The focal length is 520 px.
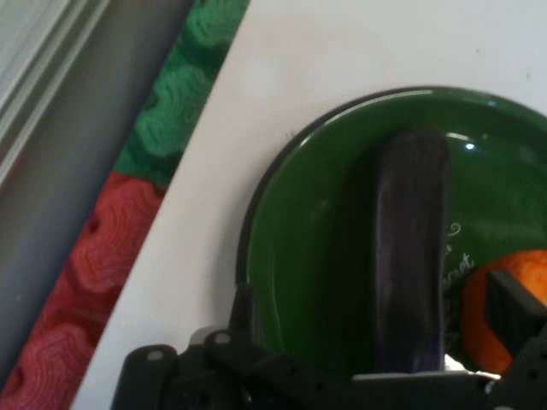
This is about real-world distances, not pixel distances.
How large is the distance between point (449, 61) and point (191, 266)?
0.718 feet

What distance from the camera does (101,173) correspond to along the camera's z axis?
61.7 centimetres

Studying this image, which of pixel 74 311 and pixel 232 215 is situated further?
pixel 74 311

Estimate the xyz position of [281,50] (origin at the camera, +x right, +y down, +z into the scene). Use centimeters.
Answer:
(0.5, -10.2, 34.4)

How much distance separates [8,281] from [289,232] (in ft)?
1.021

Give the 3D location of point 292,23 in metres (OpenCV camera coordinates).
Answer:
(0.013, -0.123, 0.353)

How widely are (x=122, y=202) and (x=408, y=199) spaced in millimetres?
329

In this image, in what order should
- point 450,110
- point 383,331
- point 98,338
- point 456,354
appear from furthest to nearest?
point 98,338 → point 450,110 → point 456,354 → point 383,331

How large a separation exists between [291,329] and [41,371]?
28.2 centimetres

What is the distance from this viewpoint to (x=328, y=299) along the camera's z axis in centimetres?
27.6

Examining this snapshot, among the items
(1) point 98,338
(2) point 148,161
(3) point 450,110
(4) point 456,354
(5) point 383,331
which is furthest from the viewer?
(2) point 148,161

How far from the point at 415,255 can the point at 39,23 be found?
322 mm

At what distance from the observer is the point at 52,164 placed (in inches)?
19.78

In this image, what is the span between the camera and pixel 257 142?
1.034 ft

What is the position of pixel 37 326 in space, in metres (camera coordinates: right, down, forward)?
(-0.217, 0.112, 0.478)

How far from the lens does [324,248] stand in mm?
286

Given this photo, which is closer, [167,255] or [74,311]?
[167,255]

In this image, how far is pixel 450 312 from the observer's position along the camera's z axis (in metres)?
0.279

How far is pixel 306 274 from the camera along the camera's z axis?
0.280 m

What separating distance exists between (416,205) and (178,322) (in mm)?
136

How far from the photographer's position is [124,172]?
552mm

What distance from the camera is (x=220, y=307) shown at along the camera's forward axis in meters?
0.274

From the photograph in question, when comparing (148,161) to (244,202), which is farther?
(148,161)
